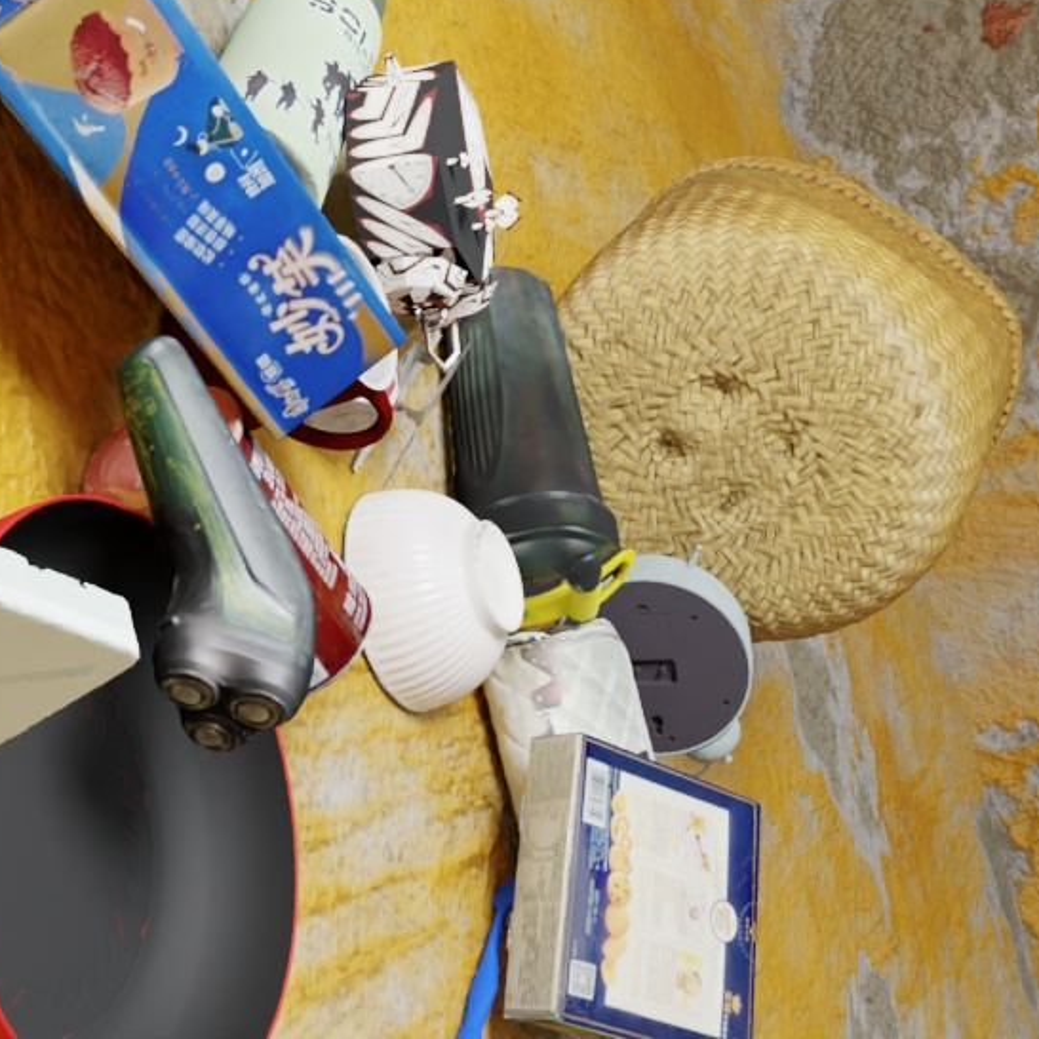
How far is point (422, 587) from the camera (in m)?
0.879
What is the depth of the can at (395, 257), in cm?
98.8
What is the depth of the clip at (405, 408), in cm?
92.1
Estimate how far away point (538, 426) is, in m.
0.986
